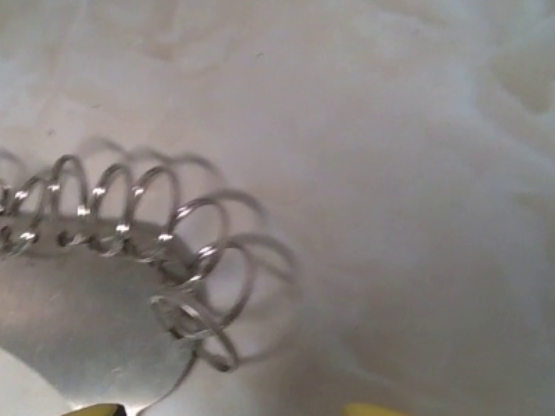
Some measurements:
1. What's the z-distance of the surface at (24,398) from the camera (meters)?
0.13 m.
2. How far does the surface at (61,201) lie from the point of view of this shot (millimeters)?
142 mm.
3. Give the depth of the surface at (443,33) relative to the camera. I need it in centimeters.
12 cm.
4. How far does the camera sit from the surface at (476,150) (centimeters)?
11 cm.
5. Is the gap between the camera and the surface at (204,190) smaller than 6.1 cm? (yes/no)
No.
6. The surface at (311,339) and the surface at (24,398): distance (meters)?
0.08 m.
